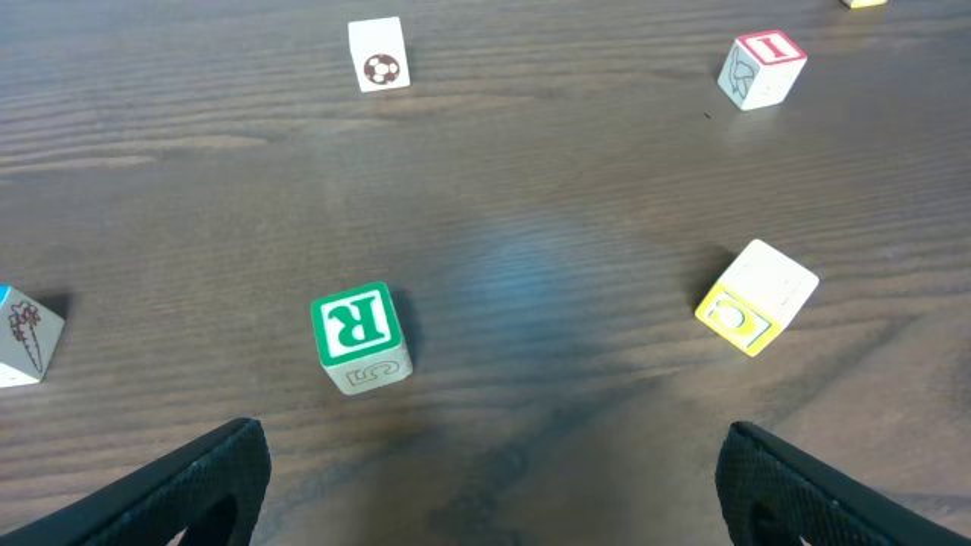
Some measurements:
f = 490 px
If you were aiming the camera, would you swing it left or right to put the yellow-sided block at <744, 325> dead centre?
right
If the arm reached for the image centre instead of the yellow-sided block at <744, 325>, which way would it be off from the yellow-sided block at <744, 325>, left or right?
left
Splitting the image down the middle and listing items per half, on which half's list, right or left, does the cube at <766, 58> appear?
right
If this photo were flipped upside down, would the cube at <766, 58> appear above the yellow-sided block at <744, 325>?
no
Hit the cube at <766, 58> sideways toward the farthest side edge of the frame. Which way is that, left or right?
left
